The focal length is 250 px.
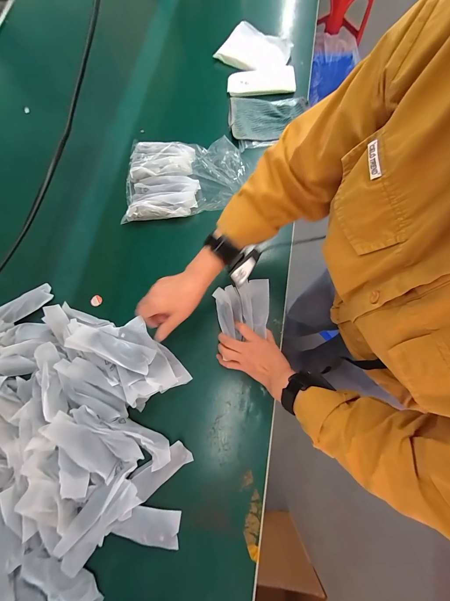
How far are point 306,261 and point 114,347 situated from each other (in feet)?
2.60

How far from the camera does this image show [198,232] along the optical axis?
0.65 metres

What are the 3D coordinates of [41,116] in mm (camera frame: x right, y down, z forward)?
(-542, -541, 735)

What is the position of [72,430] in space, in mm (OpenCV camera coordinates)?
(-245, 209, 401)

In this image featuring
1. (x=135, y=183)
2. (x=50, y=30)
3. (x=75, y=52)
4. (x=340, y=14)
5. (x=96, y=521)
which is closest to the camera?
(x=96, y=521)

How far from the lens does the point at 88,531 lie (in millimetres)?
396

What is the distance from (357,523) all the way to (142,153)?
1.74m

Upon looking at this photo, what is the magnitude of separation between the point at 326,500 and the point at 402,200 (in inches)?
61.58

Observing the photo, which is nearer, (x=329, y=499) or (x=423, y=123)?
(x=423, y=123)

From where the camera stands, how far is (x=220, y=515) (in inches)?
17.22

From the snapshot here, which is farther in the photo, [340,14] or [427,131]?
[340,14]

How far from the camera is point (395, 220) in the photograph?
0.23 m

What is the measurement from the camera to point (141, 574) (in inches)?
17.74

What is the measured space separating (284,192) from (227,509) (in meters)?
0.54

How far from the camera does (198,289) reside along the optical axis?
1.348 feet

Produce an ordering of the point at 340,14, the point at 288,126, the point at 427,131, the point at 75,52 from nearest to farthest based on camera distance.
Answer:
the point at 427,131 → the point at 288,126 → the point at 75,52 → the point at 340,14

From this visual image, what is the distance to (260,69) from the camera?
2.352ft

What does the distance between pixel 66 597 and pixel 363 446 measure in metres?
0.50

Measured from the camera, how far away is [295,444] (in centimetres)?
150.6

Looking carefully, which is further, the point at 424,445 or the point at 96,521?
the point at 96,521

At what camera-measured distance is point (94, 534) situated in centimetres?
39.7

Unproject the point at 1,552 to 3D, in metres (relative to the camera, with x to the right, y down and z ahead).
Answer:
(-0.341, 0.384, 0.382)

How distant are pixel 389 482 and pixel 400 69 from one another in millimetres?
374
